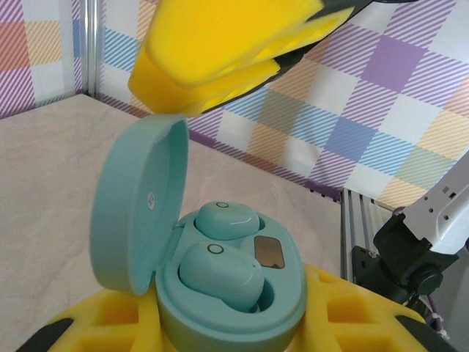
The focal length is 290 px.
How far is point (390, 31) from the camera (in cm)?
54.7
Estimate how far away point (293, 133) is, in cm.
70.2
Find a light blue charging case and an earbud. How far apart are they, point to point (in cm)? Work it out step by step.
Light blue charging case: pixel (141, 242), depth ≈ 7.2 cm
Earbud: pixel (220, 271), depth ≈ 6.5 cm
Gap across the image ≈ 2.1 cm
Depth gap = 7.2 - 6.5 = 0.7 cm
Total distance = √(gap across the image² + depth gap²) = √(2.1² + 0.7²) = 2.2 cm
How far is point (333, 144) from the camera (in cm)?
68.4
